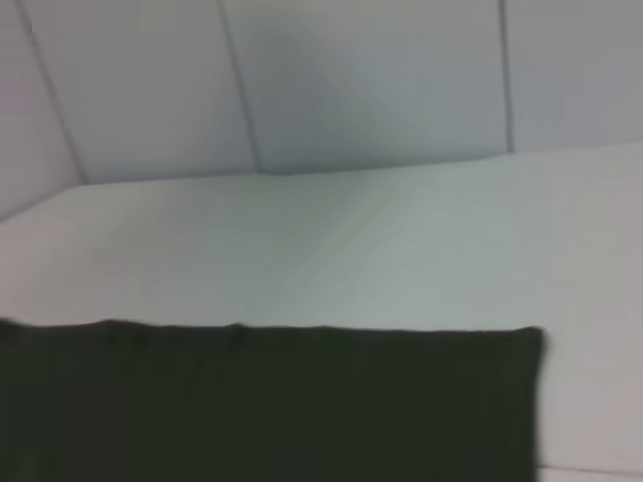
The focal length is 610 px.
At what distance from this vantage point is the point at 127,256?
0.76 metres

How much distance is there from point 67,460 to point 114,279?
309mm

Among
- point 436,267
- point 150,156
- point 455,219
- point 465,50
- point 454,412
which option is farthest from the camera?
point 150,156

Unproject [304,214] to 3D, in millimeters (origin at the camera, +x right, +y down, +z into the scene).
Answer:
(-29, -37, 785)

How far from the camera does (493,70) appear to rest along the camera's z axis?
2.620 feet

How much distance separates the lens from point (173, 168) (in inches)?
40.95

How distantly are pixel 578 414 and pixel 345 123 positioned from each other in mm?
606

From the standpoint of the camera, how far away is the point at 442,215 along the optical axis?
2.303 feet

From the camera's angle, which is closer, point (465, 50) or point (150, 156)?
point (465, 50)

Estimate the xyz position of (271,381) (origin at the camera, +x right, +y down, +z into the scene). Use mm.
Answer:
(-42, 104, 459)

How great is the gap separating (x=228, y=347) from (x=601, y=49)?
0.58 m

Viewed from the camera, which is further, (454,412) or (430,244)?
(430,244)

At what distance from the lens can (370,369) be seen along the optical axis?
0.45 meters

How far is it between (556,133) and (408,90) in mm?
204

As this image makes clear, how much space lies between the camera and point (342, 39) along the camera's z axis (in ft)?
2.75

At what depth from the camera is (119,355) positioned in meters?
0.53

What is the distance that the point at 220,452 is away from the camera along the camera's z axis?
0.40 m

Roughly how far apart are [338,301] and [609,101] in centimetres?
47.1

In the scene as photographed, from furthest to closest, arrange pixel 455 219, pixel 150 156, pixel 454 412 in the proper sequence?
pixel 150 156, pixel 455 219, pixel 454 412

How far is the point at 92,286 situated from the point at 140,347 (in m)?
0.18

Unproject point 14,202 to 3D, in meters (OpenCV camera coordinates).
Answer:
(-0.517, -0.067, 1.017)

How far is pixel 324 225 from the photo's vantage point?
0.74 m

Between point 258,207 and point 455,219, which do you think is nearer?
point 455,219
